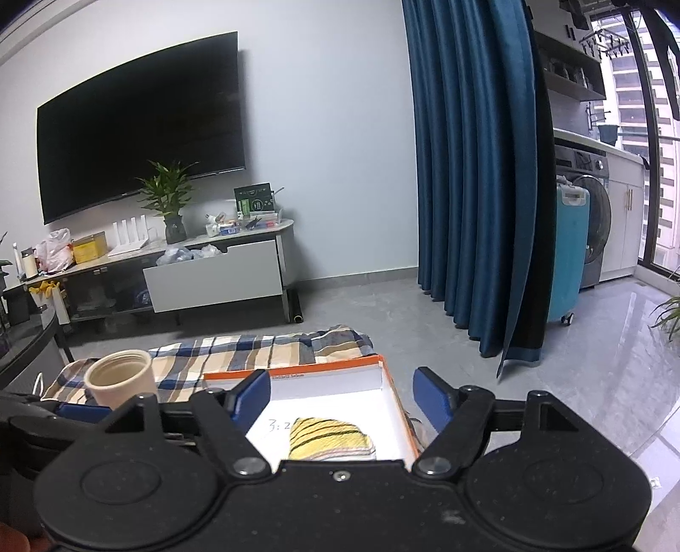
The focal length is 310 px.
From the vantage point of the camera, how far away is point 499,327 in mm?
1019

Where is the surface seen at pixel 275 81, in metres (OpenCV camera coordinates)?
(-0.356, -1.170, 1.427)

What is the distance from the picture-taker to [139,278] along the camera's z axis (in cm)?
140.3

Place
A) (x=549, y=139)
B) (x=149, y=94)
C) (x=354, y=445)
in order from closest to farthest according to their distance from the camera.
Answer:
(x=354, y=445) → (x=549, y=139) → (x=149, y=94)

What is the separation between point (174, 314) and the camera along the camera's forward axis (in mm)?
1608

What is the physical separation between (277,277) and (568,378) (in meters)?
1.234

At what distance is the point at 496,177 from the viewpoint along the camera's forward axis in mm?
865

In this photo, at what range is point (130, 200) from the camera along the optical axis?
149.6cm

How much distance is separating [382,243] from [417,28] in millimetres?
1292

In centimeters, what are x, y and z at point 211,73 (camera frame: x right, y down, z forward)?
(-69.6, -118.7, 129.0)

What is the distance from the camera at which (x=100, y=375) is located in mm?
296

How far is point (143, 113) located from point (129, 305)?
3.554 ft

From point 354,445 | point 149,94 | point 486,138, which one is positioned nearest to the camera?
point 354,445

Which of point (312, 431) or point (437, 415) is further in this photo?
point (312, 431)

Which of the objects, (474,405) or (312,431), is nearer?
(474,405)

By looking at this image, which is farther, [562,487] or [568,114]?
[568,114]

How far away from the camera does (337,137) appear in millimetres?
1591

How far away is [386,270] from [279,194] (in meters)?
0.780

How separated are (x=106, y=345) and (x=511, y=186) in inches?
79.67

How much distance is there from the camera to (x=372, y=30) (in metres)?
1.351

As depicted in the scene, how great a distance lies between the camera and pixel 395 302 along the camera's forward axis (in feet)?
5.343

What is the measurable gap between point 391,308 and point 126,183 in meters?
1.641

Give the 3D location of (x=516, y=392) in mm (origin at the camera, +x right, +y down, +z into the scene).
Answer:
(562, 318, 860)
